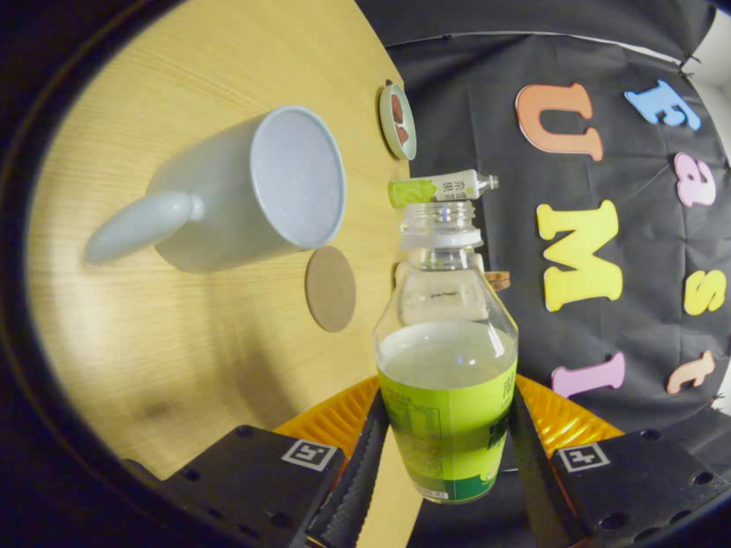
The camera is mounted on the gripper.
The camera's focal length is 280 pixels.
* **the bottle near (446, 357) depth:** 0.098 meters
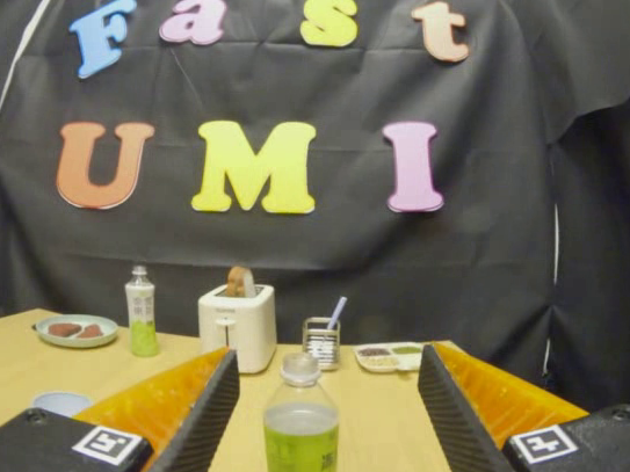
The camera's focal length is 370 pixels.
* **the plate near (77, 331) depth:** 0.709 meters
